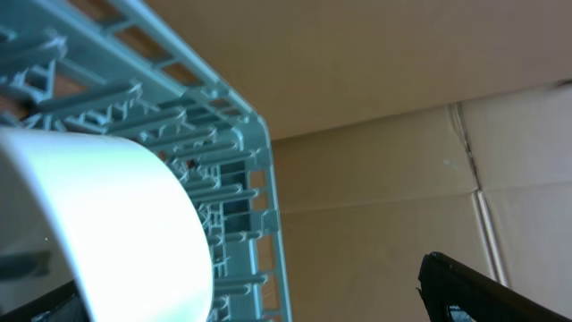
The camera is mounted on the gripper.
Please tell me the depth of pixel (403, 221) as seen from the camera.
Roughly 25.0 inches from the viewpoint.
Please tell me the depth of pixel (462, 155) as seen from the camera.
Roughly 24.5 inches from the viewpoint.
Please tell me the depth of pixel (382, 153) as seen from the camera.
Roughly 26.6 inches from the viewpoint.
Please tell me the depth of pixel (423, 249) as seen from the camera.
Roughly 24.0 inches from the viewpoint.
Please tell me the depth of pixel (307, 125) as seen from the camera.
Roughly 25.0 inches from the viewpoint.
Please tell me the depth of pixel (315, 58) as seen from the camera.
Roughly 16.0 inches from the viewpoint.
